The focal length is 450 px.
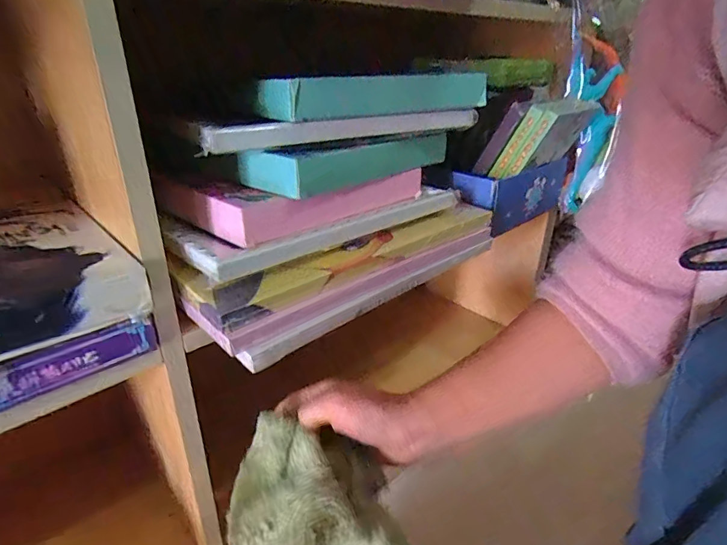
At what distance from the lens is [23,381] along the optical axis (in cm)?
25.5

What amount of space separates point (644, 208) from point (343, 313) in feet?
0.688

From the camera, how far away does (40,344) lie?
25.1cm

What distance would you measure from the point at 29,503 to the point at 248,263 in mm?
384

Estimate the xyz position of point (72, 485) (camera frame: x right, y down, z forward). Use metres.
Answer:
(-0.307, 0.225, 0.472)

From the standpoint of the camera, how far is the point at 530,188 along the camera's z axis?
0.525 metres

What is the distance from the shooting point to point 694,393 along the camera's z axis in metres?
0.222

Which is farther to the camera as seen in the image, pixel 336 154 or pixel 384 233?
pixel 384 233

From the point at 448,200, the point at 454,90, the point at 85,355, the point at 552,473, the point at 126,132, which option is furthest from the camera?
the point at 552,473

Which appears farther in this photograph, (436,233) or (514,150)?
(514,150)

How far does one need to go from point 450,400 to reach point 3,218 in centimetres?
36.6

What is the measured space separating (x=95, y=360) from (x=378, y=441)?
7.84 inches

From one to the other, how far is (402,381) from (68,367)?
0.522 metres

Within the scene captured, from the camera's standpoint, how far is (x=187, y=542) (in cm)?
45.9

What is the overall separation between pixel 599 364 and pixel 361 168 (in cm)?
23.7

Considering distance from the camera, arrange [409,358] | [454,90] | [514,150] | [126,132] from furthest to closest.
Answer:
[409,358] → [514,150] → [454,90] → [126,132]

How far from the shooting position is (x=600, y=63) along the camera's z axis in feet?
1.785

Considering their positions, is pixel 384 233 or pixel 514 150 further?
pixel 514 150

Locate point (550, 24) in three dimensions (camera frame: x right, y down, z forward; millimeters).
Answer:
(214, -282, 509)

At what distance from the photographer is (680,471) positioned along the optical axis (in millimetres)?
231

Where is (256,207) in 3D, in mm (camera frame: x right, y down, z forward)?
(-72, -44, 301)

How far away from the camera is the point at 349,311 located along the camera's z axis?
1.127ft

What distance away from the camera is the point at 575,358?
1.127 feet
